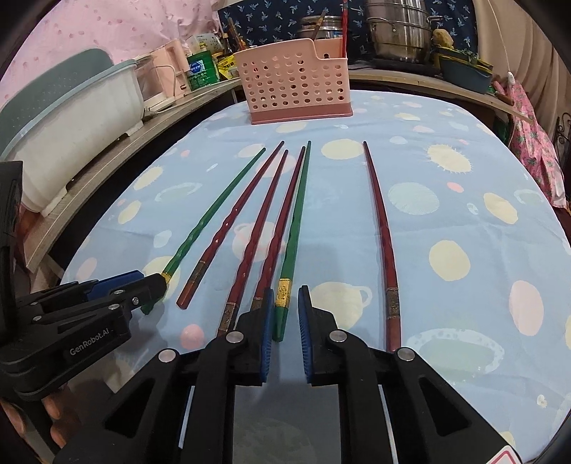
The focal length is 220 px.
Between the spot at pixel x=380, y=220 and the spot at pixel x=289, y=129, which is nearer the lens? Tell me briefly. The spot at pixel x=380, y=220 is closest.
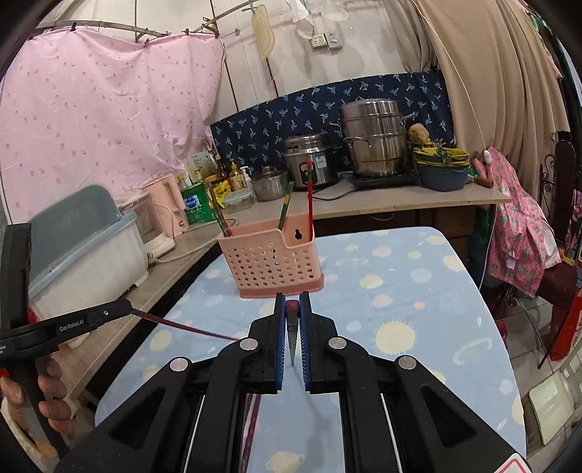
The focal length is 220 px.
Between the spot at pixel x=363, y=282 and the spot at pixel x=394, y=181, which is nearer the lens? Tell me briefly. The spot at pixel x=363, y=282 is closest.
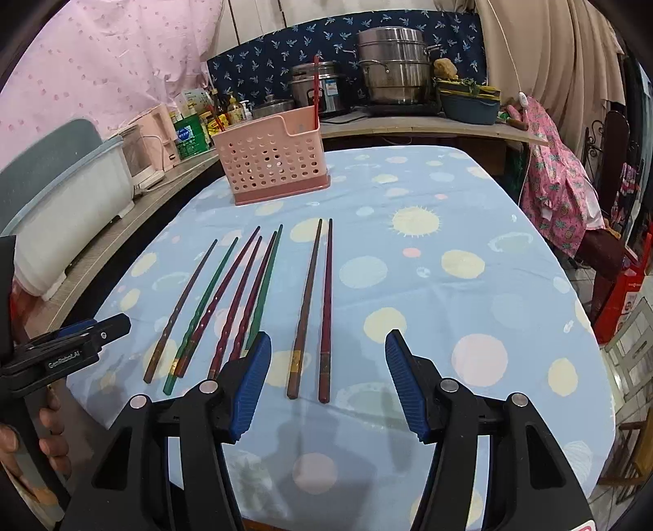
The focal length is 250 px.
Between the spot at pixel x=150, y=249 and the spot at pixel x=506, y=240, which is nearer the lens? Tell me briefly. The spot at pixel x=506, y=240 is closest.
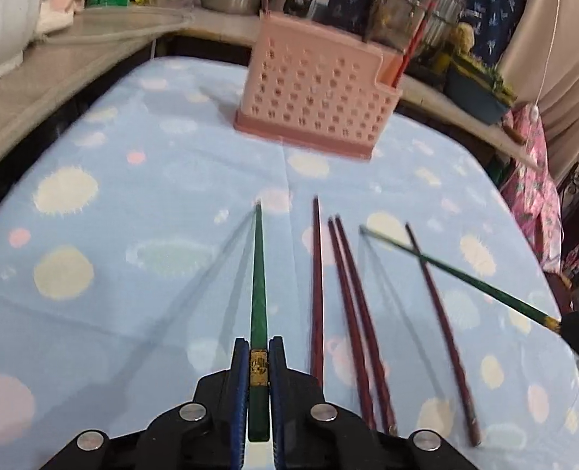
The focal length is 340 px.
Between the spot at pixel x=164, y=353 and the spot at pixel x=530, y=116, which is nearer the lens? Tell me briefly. The spot at pixel x=164, y=353 is closest.
